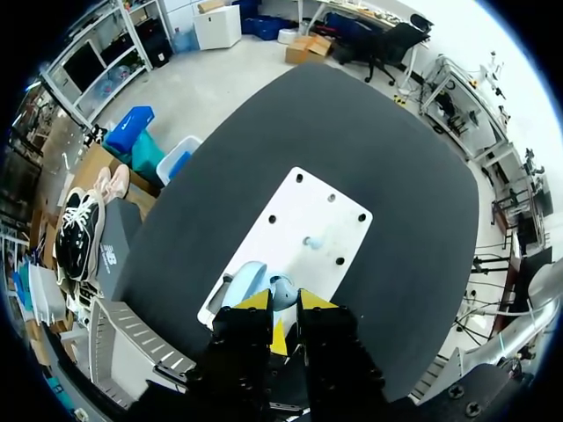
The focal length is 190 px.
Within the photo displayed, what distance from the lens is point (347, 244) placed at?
0.279m

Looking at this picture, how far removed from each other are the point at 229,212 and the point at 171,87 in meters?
2.074

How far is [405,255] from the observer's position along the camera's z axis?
0.949 ft

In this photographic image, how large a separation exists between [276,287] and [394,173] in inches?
13.47

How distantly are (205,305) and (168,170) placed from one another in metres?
0.976

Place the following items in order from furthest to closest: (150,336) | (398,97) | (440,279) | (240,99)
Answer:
(398,97) → (240,99) → (440,279) → (150,336)

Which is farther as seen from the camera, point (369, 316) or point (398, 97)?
point (398, 97)

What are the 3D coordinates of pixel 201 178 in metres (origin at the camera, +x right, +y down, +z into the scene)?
(-0.148, -0.076, 0.299)

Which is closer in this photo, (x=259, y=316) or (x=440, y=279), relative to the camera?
(x=259, y=316)

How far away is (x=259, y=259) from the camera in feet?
0.877

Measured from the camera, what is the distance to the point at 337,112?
34.9 centimetres

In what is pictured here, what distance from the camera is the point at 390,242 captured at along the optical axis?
29.3 cm

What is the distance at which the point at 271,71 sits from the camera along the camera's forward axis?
4.546 feet

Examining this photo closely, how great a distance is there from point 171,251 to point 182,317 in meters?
0.116

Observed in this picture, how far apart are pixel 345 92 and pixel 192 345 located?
2.086ft

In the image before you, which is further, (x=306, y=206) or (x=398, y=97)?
(x=398, y=97)

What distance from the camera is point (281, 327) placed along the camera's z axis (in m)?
0.130

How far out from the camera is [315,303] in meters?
0.090

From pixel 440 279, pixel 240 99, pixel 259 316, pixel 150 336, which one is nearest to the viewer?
pixel 259 316

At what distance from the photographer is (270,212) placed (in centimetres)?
28.3

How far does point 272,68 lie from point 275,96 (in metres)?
1.643

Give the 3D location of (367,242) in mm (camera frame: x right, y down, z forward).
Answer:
(138, 36, 290)

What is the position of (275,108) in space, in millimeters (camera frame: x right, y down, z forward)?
(-20, -237, 341)
